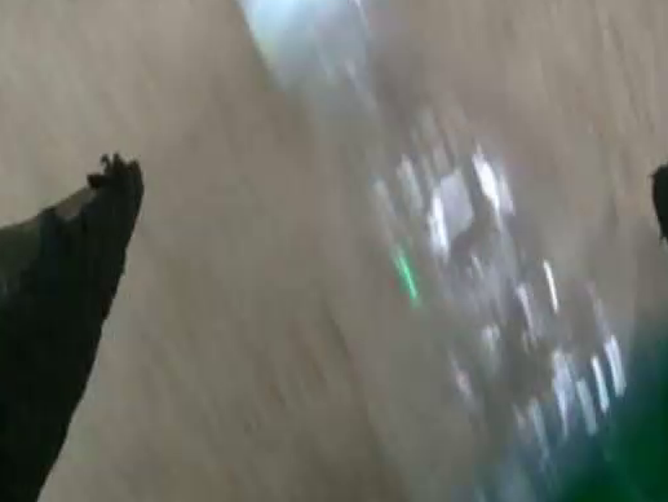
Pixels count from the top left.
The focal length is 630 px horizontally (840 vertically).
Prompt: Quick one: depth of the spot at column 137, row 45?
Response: 15.3 cm

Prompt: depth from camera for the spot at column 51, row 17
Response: 14.9 cm

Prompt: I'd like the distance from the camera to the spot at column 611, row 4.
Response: 16.8 cm

